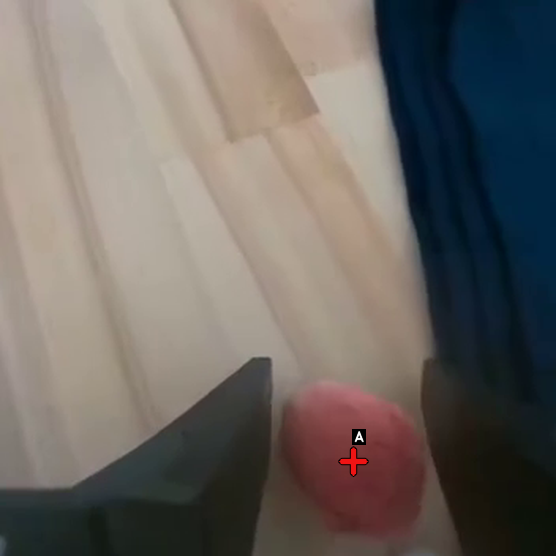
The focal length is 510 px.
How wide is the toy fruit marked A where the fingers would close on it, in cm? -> 2.6 cm
